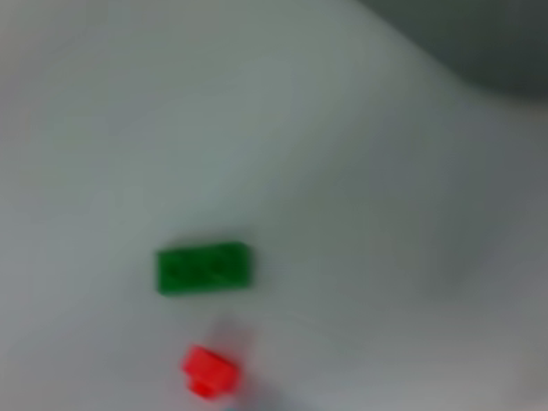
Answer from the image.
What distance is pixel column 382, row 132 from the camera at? about 0.296 m
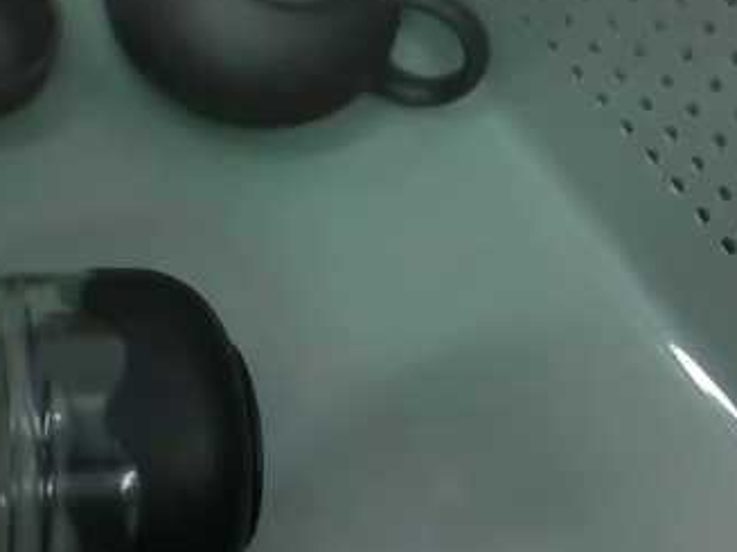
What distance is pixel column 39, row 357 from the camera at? about 0.239 m
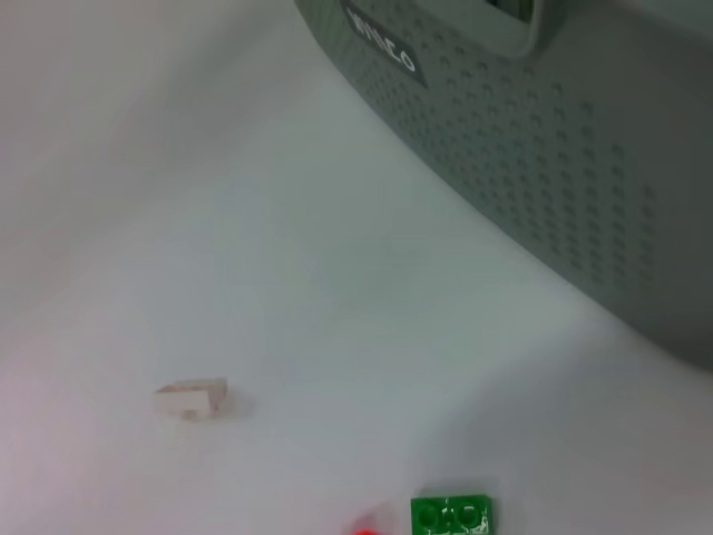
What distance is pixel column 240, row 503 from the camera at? about 0.313 m
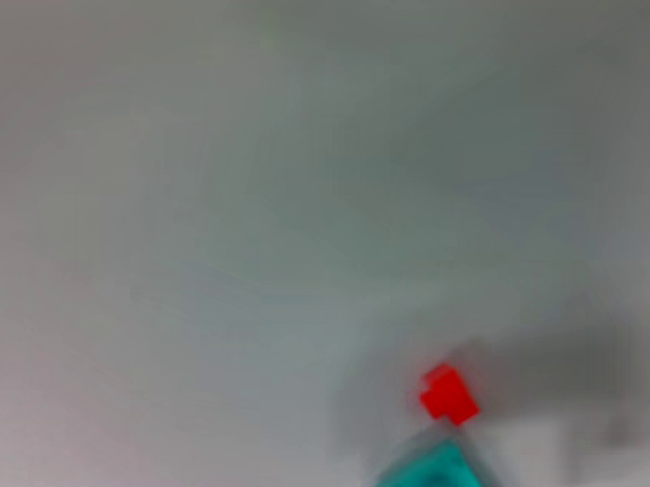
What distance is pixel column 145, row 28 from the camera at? about 0.218 m
